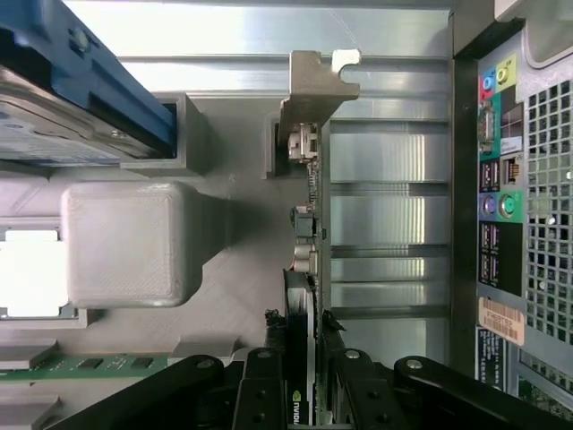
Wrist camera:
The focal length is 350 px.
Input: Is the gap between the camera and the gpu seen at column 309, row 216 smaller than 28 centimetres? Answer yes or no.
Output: yes
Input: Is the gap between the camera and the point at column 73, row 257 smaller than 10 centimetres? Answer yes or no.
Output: yes
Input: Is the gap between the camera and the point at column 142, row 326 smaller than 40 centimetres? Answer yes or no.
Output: yes
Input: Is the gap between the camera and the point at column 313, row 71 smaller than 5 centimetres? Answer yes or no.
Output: no
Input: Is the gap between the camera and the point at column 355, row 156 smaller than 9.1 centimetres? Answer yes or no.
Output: no
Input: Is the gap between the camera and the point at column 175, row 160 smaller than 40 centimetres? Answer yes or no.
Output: yes
